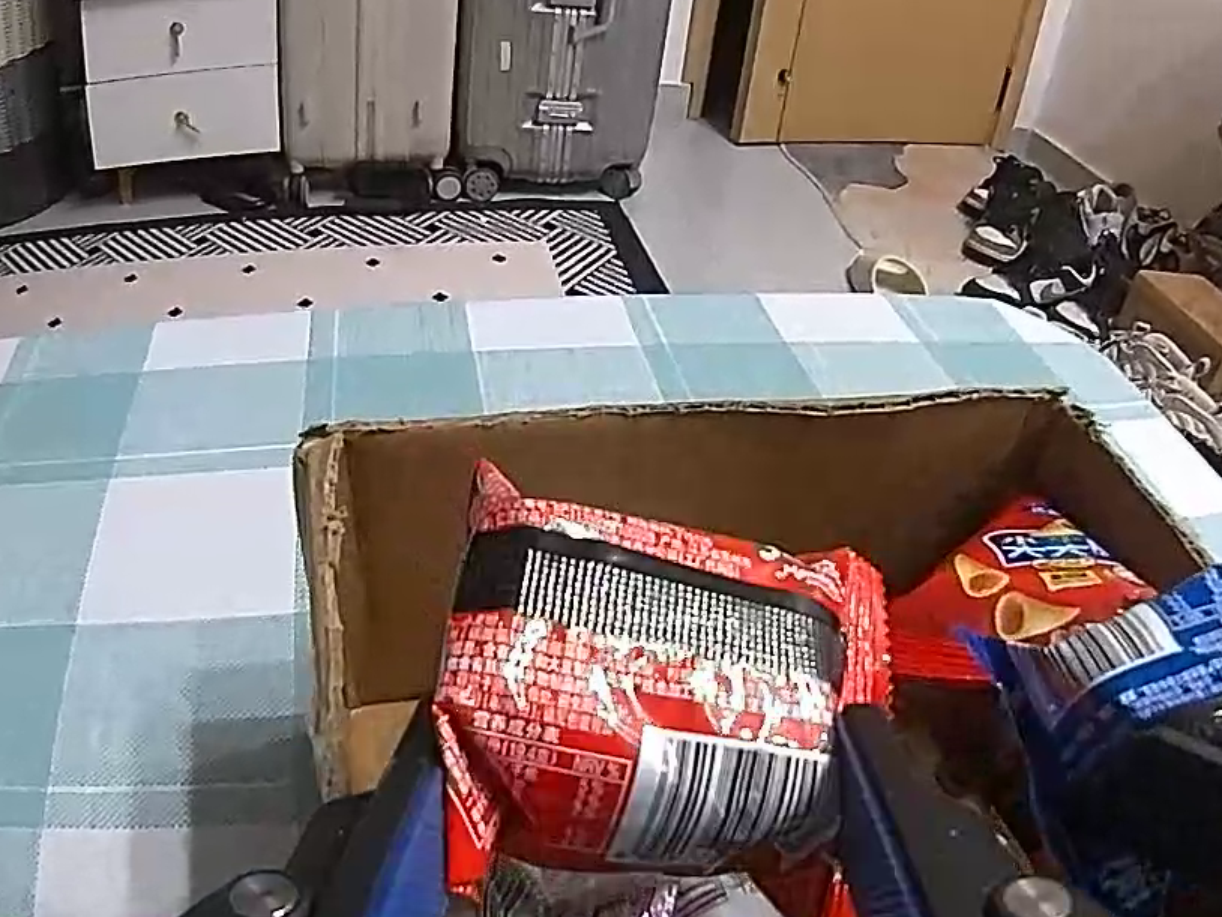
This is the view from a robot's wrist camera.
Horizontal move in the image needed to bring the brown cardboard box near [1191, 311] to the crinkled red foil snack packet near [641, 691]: left.
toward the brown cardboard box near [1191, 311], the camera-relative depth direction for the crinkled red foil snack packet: farther
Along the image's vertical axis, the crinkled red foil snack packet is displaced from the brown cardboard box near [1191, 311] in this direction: down.
